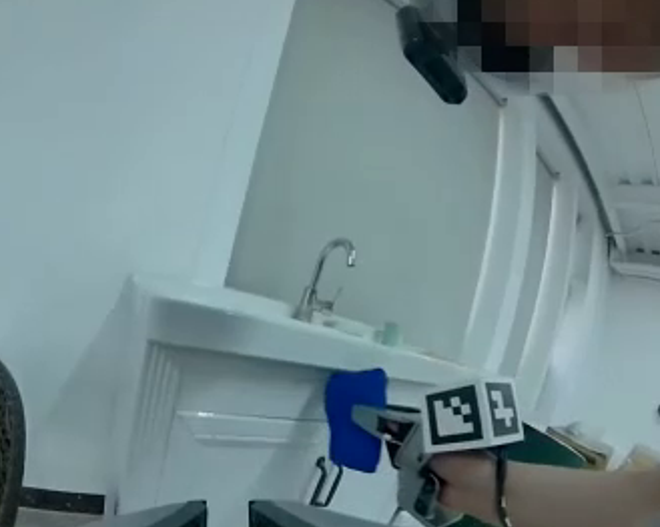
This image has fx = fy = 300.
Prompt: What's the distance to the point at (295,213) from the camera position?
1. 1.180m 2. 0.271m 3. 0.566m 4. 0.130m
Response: 1

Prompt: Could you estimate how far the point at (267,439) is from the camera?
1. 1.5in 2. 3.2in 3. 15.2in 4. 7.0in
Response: 3

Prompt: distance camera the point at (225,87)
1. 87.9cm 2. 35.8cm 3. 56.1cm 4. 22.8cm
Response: 1

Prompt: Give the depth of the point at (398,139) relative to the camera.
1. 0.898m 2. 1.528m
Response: 2

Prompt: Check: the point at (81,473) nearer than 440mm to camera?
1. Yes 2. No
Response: 2

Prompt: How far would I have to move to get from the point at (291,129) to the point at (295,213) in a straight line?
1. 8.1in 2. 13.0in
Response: 2

